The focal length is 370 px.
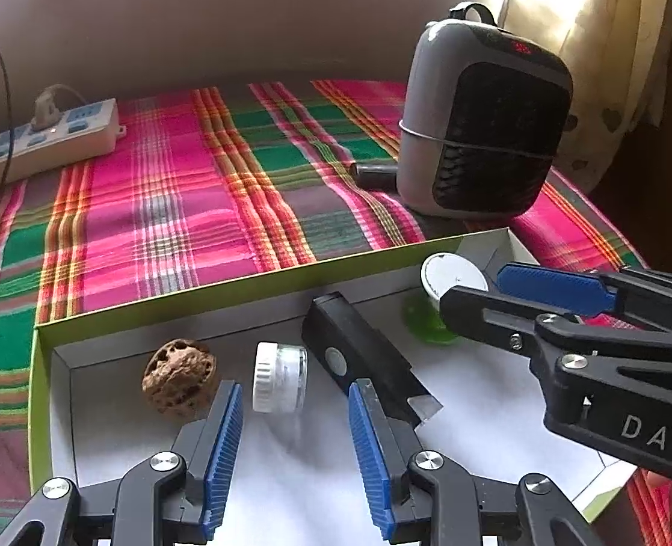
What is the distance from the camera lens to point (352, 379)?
0.14 meters

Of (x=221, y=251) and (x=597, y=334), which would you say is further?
(x=221, y=251)

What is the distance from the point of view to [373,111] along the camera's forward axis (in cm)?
37.2

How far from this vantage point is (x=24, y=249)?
17.7 cm

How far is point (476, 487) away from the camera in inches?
2.84

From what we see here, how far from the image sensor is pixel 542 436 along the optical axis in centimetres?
15.1

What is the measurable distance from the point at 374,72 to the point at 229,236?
1.361 feet

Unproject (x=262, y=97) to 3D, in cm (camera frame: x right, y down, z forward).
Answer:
(-7.4, -19.0, 36.3)

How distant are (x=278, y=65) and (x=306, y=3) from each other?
9.5 centimetres

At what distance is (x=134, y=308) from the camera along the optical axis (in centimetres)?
12.7

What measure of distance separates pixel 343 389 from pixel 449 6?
0.60 m

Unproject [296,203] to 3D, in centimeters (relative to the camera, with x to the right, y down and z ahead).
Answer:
(-2.5, -4.5, 23.6)

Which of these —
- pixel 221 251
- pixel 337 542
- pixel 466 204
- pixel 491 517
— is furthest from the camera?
pixel 466 204

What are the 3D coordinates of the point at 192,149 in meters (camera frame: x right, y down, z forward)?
(-0.114, -0.102, 0.273)

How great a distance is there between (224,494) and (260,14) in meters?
0.48

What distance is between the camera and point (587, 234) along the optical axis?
0.29m

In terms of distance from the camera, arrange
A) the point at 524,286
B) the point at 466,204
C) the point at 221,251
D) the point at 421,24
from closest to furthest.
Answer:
the point at 524,286 → the point at 221,251 → the point at 466,204 → the point at 421,24

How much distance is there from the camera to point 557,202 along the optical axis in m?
0.31

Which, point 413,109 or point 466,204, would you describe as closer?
point 413,109

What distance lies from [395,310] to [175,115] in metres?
0.28

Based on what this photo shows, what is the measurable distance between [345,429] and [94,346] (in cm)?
11.2

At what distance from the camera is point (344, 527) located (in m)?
0.12

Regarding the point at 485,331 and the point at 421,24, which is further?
the point at 421,24
